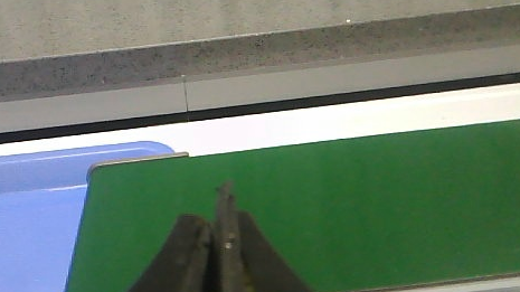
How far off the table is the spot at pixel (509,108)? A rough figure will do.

Approximately 0 cm.

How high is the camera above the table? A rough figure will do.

Approximately 31 cm.

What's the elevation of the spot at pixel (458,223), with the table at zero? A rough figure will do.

Approximately 7 cm.

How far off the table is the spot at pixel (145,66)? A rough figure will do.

Approximately 7 cm.

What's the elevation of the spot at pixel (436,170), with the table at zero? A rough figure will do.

Approximately 7 cm.

